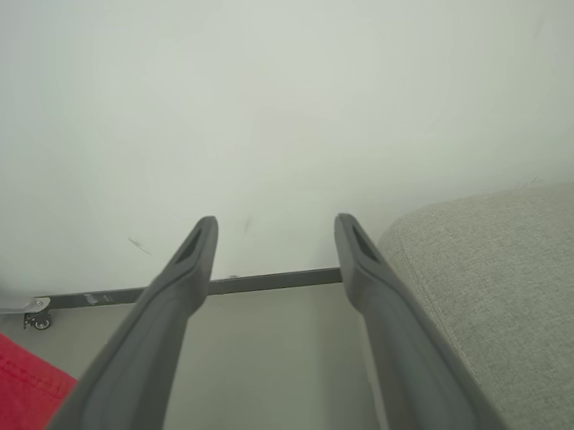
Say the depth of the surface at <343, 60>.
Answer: Approx. 17.8 inches.
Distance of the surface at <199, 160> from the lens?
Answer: Approx. 21.1 inches.
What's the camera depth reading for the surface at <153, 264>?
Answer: Approx. 26.4 inches.
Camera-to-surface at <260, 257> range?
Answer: Approx. 26.1 inches.
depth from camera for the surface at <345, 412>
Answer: Approx. 18.9 inches.
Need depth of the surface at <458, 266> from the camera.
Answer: Approx. 10.0 inches.
